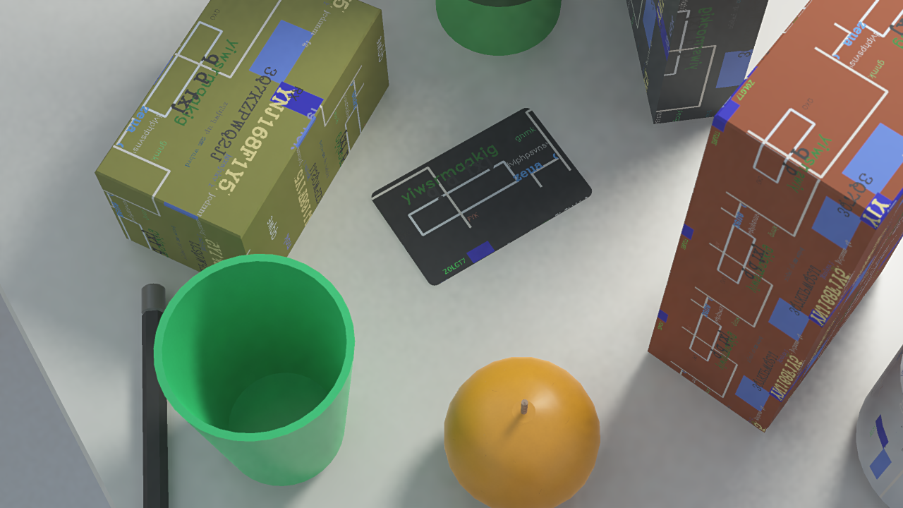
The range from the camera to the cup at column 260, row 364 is 0.622 m.
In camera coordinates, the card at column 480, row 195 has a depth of 0.670 m.
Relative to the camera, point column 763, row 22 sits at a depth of 0.708 m.
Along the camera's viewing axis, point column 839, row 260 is 0.475 m out.
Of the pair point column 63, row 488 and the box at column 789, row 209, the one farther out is point column 63, row 488.
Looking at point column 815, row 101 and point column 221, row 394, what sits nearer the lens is point column 815, row 101.
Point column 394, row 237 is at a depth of 0.662 m.
